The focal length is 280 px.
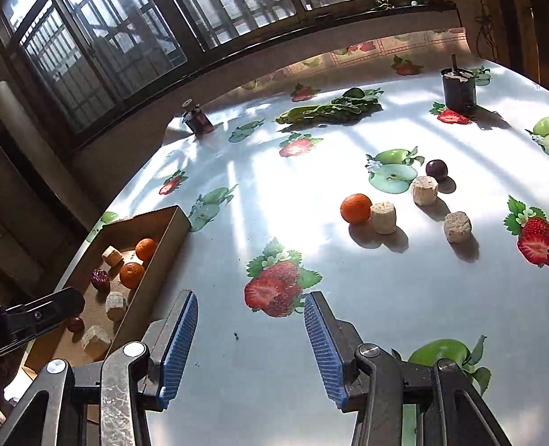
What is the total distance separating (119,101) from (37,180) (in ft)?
2.653

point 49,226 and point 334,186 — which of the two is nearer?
point 334,186

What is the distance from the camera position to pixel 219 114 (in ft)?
2.378

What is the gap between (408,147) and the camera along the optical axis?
0.322 m

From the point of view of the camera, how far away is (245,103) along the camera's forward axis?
2.269 feet

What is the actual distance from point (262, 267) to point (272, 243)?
0.031 meters

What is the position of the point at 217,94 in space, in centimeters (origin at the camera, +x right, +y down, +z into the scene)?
(-28.1, -66.6, 128.1)

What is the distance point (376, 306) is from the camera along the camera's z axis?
0.651 ft

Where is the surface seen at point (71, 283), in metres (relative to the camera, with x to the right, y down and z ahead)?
(-0.333, 0.101, 0.352)

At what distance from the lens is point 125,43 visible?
1213 millimetres

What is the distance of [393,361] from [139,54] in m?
1.821

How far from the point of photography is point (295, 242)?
281 mm

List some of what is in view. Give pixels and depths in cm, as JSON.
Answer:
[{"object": "leafy greens", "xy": [331, 106], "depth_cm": 44.1}, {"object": "dark plum", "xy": [436, 170], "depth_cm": 25.1}]

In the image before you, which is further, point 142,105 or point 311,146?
point 142,105

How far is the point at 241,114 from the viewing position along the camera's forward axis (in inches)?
26.70

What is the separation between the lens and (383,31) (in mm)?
949

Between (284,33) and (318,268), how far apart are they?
1.293m

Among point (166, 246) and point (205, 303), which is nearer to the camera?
point (205, 303)
